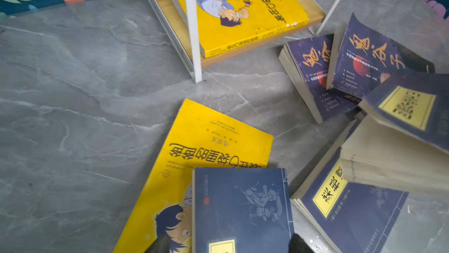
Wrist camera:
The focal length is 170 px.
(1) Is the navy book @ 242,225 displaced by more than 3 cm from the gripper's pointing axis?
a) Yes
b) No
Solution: a)
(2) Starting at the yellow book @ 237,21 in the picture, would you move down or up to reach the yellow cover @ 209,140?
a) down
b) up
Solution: a)
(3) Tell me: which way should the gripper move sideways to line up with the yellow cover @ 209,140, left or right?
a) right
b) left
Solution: b)
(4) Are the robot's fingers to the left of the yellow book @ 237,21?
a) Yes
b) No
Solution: a)
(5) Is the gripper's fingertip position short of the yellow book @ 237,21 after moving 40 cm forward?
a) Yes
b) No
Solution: b)
